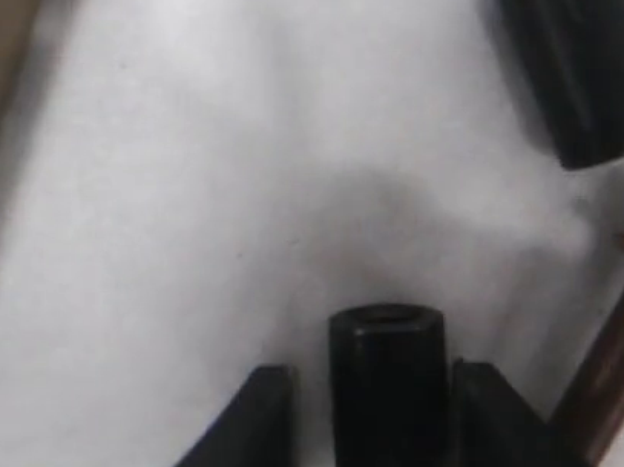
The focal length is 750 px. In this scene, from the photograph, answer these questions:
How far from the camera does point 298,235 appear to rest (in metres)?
0.12

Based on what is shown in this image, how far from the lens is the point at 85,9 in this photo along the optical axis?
12.1 centimetres

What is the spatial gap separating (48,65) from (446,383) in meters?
0.08

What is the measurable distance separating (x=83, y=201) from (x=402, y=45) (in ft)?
0.19

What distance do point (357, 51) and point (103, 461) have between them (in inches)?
3.11

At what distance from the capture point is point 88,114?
0.12m

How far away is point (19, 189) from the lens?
4.88 inches

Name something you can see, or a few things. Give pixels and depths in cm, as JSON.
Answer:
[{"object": "sleeve", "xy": [387, 457], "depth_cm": 11.1}]

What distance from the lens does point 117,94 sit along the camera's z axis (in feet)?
0.40

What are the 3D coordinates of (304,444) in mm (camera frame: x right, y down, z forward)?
(-1, 35, 128)

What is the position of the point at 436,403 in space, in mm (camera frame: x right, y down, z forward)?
(18, 25, 111)

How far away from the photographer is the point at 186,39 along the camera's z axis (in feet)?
0.40

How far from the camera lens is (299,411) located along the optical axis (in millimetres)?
127

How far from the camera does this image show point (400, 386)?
110 millimetres
